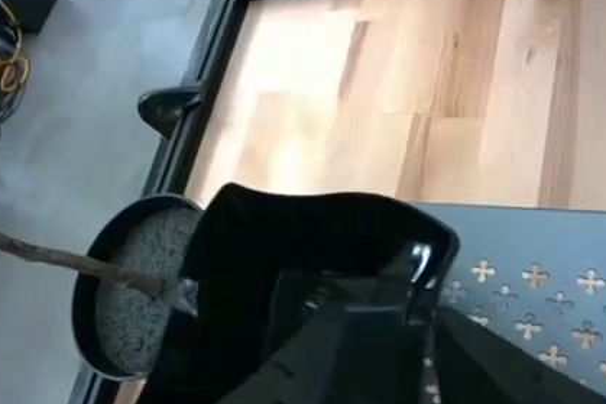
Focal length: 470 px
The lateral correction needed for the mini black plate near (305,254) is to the left.
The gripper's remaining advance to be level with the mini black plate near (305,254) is 4.2 cm.
